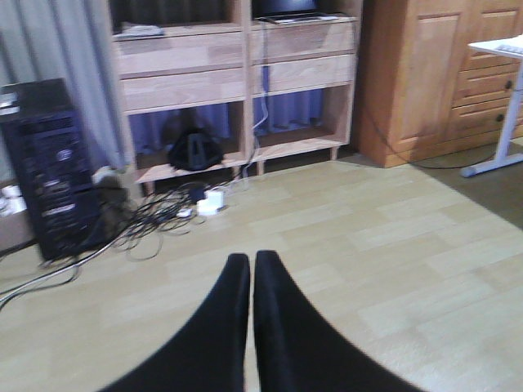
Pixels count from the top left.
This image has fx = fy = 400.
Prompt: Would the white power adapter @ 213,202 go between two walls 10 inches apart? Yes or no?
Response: Yes

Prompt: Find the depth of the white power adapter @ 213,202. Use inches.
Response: Approx. 73.4 inches

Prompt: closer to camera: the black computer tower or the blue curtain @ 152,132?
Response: The black computer tower

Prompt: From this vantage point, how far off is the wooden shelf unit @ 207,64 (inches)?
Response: Approx. 70.1 inches

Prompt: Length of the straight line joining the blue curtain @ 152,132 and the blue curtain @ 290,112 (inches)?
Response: Approx. 32.8 inches

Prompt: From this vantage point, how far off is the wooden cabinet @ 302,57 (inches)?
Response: Approx. 75.9 inches

